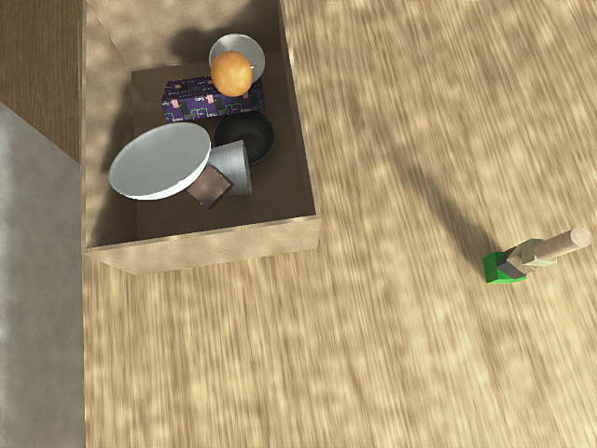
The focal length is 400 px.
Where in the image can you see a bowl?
(248, 131)

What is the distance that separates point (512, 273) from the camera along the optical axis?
1.948 feet

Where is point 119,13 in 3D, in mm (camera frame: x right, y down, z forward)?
(-284, -334, 641)

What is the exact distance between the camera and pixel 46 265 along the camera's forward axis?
1.080m

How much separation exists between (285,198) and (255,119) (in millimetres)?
152

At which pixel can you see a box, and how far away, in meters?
[207,100], 0.667 meters

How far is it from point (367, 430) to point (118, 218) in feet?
1.596

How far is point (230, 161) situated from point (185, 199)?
14.8 cm

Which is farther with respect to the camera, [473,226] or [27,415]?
[27,415]

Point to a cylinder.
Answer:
(562, 244)

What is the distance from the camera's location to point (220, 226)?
2.229ft

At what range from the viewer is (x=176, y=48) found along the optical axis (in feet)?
2.393

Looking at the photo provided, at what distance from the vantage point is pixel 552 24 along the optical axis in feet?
2.593

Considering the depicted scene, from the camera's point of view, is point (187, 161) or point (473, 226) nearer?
point (187, 161)

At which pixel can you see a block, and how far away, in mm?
(210,187), 554 mm

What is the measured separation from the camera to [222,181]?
1.815ft

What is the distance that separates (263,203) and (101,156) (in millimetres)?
257

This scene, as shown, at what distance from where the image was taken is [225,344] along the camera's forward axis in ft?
2.060

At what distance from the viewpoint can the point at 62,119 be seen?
170.5 cm

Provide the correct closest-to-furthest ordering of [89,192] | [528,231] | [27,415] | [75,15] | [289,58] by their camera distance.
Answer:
[89,192], [289,58], [528,231], [27,415], [75,15]

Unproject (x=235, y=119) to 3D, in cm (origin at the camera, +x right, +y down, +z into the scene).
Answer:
(-11.1, -18.6, 71.3)
